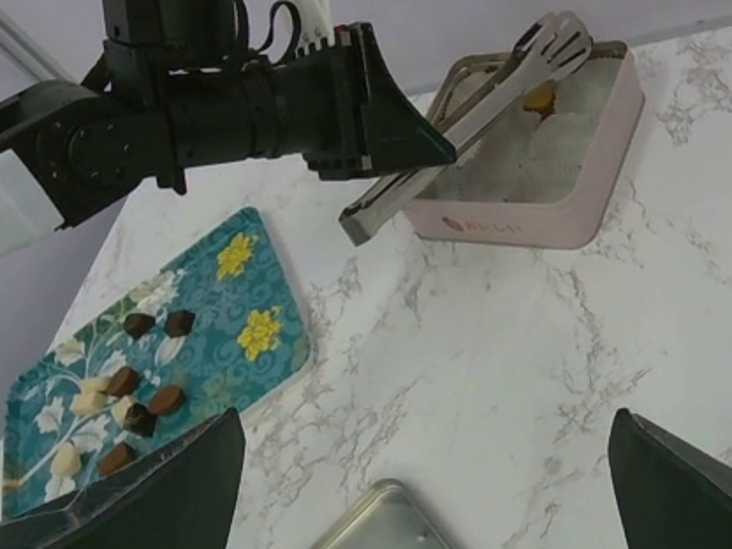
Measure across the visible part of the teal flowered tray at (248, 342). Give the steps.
Physical size ≈ 37.8 cm
Edges: (4, 483), (286, 278)
Size in pixels = √((286 − 4)² + (483 − 278)²) = 349 px
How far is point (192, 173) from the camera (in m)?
0.905
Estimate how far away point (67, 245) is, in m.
0.943
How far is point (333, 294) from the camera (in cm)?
66.5
